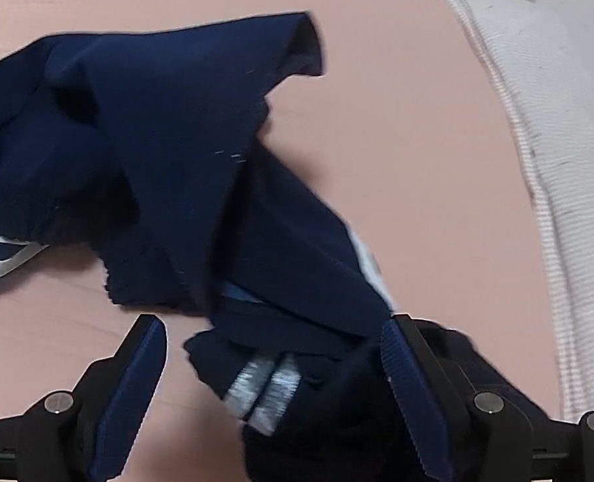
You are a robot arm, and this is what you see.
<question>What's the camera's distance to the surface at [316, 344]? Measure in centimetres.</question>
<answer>18.2</answer>
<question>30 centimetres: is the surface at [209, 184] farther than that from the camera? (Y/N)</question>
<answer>N</answer>
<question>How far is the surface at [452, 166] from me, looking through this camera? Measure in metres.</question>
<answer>0.354</answer>
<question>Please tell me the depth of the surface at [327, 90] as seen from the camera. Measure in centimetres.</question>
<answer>33.7</answer>
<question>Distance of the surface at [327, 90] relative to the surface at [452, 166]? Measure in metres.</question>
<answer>0.135</answer>
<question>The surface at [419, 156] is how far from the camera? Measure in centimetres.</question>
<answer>34.4</answer>
